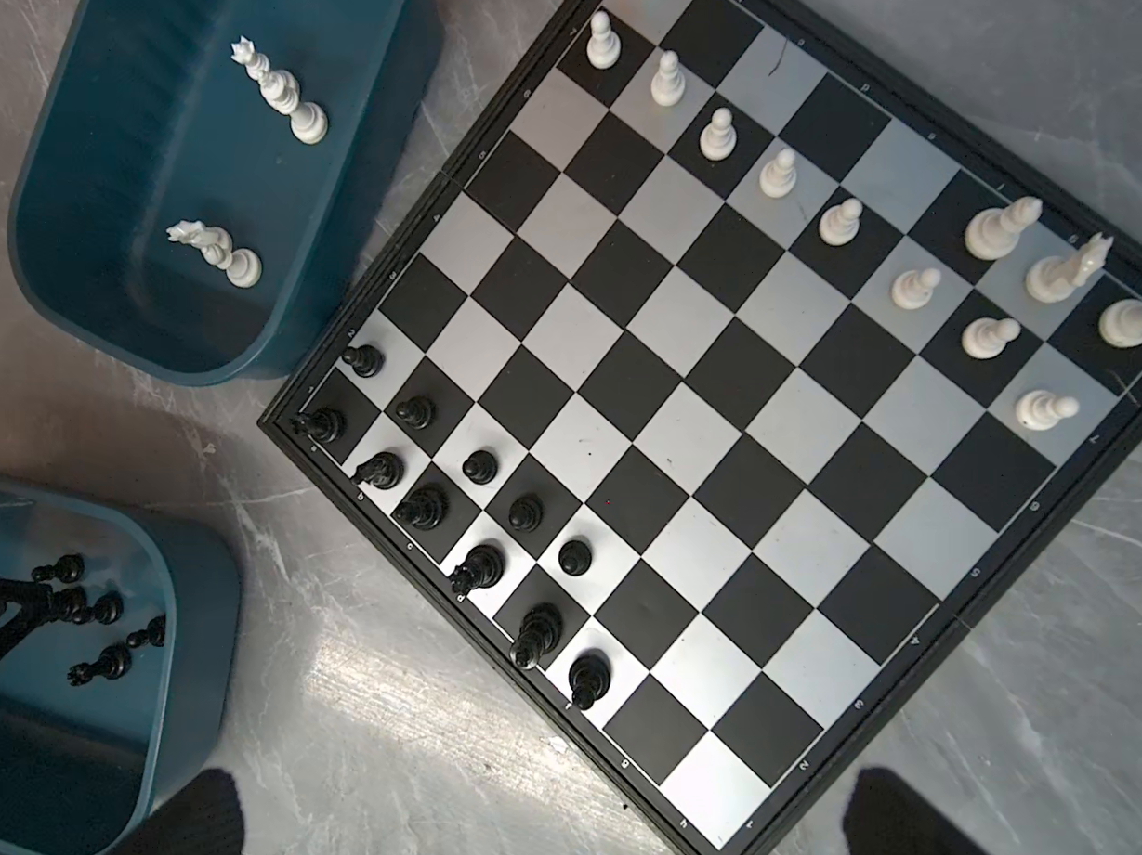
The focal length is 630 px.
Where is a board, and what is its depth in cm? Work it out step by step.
Location: (807, 486)
Edges: (472, 639), (947, 110)
Size in the image = √((947 − 472)² + (639 − 110)²) = 711 px
Actual size ≈ 31.5 cm
Distance = focal length × actual size ÷ size in the image = 630 × 31.5 ÷ 711 = 27.9 cm
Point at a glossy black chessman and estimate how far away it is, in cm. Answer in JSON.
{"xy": [423, 510], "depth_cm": 30.4}
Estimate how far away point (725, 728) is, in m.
0.286
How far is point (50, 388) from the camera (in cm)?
38.7
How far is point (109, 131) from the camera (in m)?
0.339
